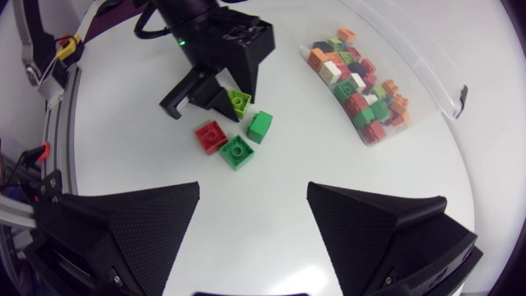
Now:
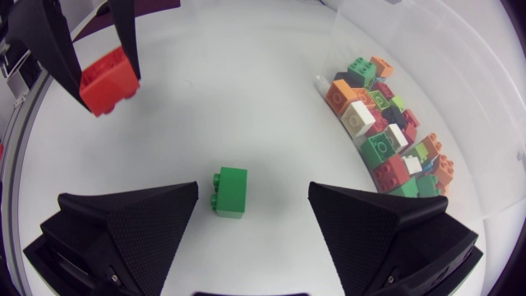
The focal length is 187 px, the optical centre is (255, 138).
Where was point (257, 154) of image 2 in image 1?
[269, 99]
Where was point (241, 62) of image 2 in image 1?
hidden
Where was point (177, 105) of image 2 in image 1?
hidden
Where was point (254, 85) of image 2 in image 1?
hidden
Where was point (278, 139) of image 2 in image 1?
[280, 89]
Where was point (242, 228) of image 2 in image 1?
[268, 141]
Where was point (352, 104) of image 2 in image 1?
[325, 63]
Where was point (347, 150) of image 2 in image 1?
[325, 93]
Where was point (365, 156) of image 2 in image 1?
[337, 96]
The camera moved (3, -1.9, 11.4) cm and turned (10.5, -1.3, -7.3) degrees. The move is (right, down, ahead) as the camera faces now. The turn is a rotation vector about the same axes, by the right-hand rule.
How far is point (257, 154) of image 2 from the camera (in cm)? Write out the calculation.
Same point in image 1: (269, 99)
Lens distortion: small
Corrected for the turn = (269, 99) rotated by (-10.5, 1.3, 7.3) degrees = (276, 136)
Disparity in x = 276 - 257 = 19 px
Pixels from centre = 276 - 255 = 21 px
Depth = (focal length × move right - pixels from centre × move ahead) / disparity = (187 × 3 - 21 × 11.4) / 19 = (561 - 239.4) / 19 = 321.6 / 19 = 16.9 cm
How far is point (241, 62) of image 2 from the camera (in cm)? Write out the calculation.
Same point in image 1: hidden, so can't triangulate
Depth ≈ 25.4 cm
